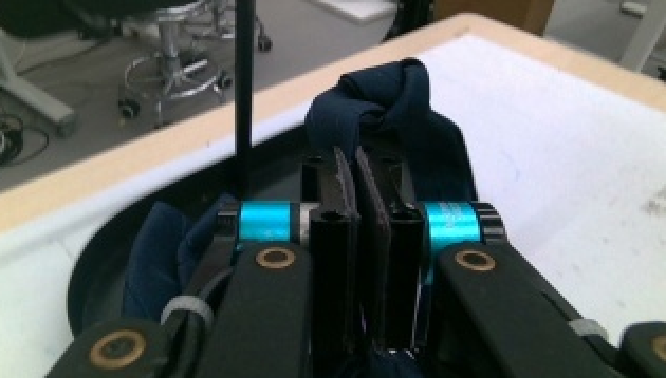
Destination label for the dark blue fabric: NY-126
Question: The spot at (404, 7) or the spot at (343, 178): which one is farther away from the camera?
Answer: the spot at (404, 7)

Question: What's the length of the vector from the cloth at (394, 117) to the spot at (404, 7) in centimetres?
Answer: 142 centimetres

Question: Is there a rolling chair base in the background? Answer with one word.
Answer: Yes

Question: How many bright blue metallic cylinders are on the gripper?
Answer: There are two bright blue metallic cylinders.

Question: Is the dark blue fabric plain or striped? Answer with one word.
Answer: Plain

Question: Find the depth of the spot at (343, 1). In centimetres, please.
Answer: 238 centimetres

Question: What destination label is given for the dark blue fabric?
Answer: NY-126

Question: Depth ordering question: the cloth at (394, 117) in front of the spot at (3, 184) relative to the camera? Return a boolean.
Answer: true

